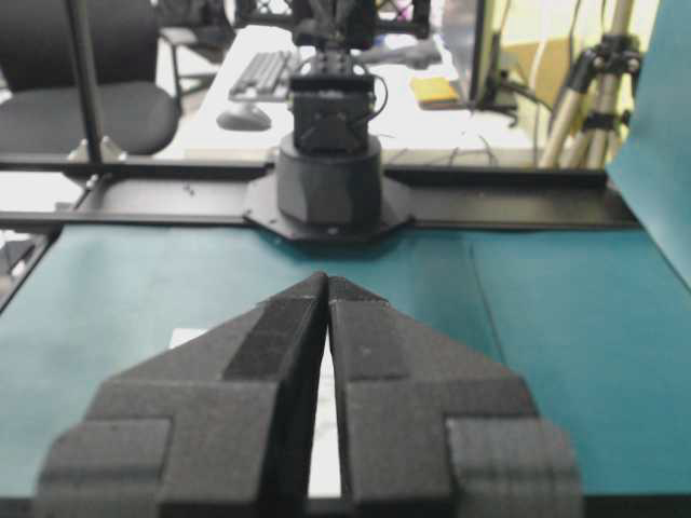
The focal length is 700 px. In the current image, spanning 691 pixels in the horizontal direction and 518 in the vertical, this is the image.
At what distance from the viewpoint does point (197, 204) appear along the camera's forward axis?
0.823m

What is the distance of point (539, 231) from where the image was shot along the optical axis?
79.1 cm

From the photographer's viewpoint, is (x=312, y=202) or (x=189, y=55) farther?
(x=189, y=55)

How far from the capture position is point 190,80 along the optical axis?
2907 mm

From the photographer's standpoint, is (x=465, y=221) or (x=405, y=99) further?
(x=405, y=99)

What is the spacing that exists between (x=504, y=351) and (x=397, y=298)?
0.115 m

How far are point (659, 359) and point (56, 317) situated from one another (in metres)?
0.528

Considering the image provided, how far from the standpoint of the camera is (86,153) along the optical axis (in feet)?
2.903

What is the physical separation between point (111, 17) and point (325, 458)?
5.164 ft

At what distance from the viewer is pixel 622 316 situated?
2.146ft

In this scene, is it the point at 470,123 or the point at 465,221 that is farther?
the point at 470,123

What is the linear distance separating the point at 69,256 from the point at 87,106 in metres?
0.227

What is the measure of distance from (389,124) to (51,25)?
1.031m

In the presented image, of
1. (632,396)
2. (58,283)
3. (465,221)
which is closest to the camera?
(632,396)

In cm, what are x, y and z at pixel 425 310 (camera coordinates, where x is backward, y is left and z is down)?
(-65.2, -7.8, 3.9)

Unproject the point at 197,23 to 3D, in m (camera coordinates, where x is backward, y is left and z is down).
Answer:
(-2.968, 0.612, -1.039)

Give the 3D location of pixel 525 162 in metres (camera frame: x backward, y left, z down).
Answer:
(-1.084, -0.283, -0.164)

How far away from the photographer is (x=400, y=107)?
3.957ft

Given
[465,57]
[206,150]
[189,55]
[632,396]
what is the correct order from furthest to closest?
[189,55] → [465,57] → [206,150] → [632,396]

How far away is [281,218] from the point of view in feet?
2.489

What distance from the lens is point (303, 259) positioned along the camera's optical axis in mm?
723

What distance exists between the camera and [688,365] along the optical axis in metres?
0.596

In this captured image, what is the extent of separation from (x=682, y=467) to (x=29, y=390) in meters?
0.489
